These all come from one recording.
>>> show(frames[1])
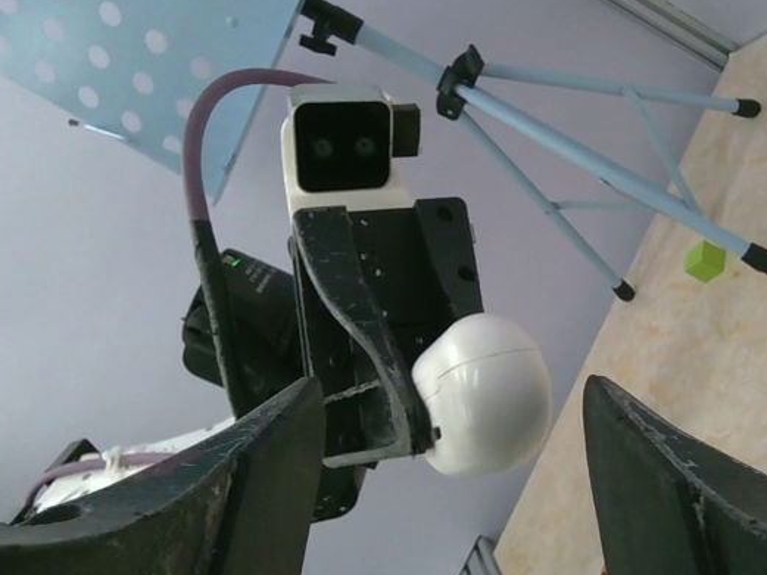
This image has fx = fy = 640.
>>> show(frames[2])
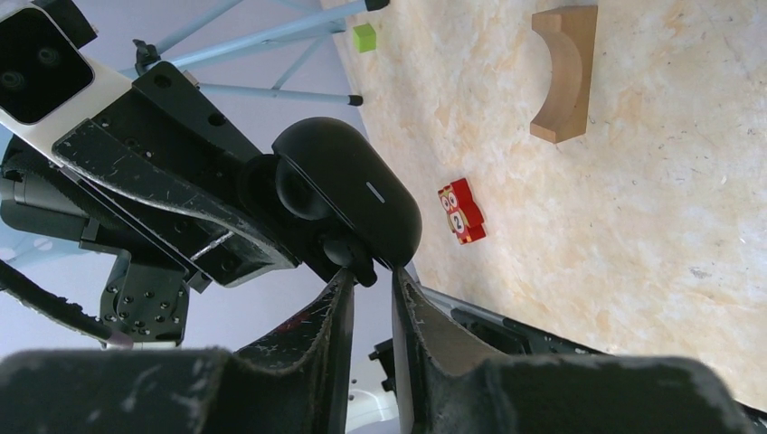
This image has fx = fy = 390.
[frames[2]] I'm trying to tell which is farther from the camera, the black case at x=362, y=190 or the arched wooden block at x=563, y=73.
the arched wooden block
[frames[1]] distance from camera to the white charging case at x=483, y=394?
15.1 cm from the camera.
